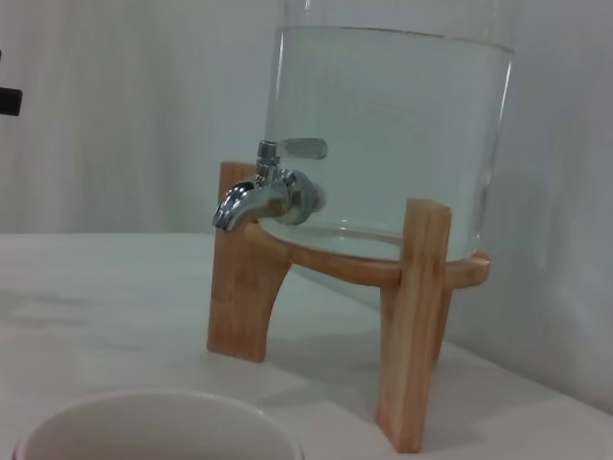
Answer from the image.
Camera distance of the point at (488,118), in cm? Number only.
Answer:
41.8
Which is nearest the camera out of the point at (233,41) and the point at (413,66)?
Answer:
point at (413,66)
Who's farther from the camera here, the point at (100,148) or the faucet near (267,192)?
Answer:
point at (100,148)
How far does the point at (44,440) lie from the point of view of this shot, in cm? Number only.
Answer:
20.1
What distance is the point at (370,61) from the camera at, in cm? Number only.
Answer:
39.1
